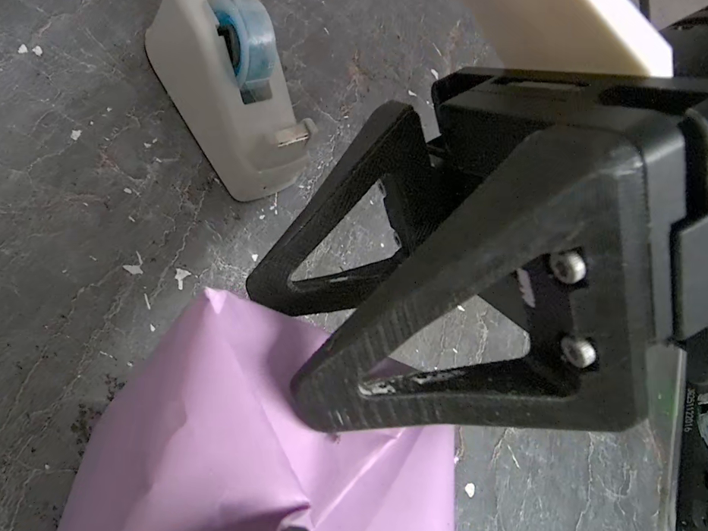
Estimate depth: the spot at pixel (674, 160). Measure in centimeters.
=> 10.3
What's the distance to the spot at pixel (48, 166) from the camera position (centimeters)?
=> 23.5
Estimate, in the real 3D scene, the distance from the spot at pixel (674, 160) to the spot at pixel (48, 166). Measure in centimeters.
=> 25.0
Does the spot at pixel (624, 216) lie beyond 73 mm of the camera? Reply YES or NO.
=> YES.
